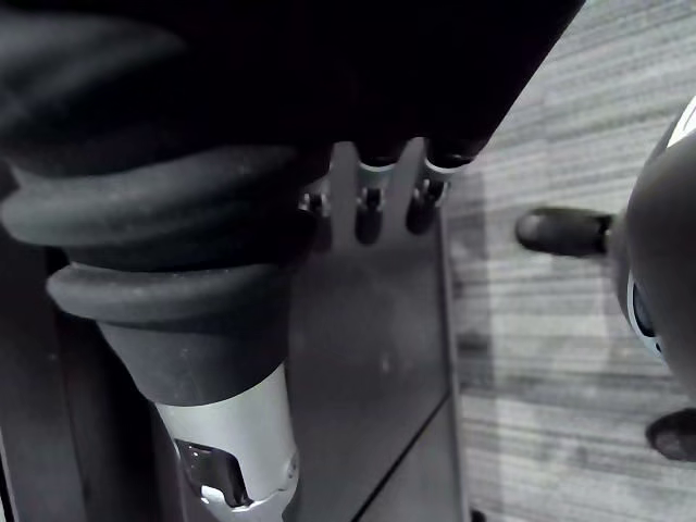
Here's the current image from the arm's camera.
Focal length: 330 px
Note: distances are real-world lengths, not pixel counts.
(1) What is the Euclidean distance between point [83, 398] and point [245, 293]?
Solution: 7.2cm
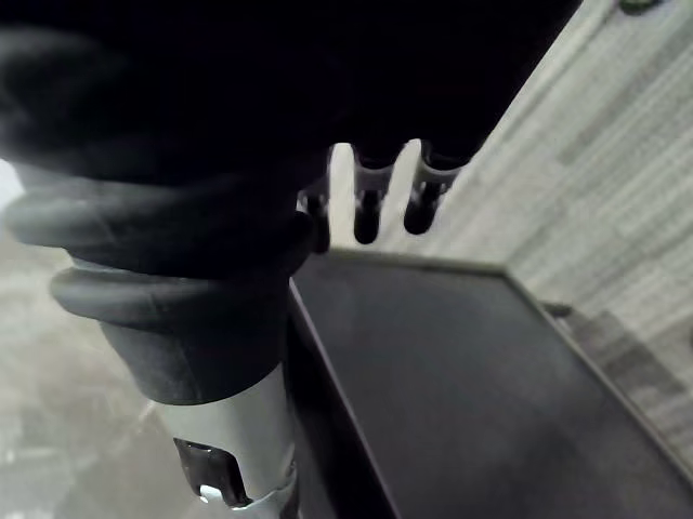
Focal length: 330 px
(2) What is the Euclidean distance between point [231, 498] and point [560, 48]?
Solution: 81.6cm
